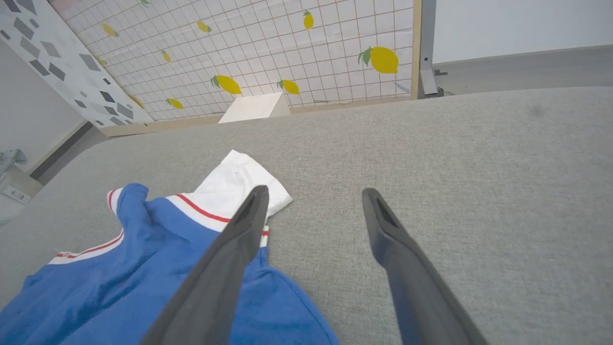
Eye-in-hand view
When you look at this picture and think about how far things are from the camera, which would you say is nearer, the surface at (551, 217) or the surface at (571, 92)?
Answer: surface at (551, 217)
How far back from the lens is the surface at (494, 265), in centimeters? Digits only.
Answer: 16.5
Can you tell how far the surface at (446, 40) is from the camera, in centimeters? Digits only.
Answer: 80.0
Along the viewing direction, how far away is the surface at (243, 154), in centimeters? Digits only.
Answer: 31.9
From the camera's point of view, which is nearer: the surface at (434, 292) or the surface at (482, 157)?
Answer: surface at (434, 292)
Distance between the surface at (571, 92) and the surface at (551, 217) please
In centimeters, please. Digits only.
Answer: 19.5
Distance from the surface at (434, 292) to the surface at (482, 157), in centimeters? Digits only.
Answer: 21.9
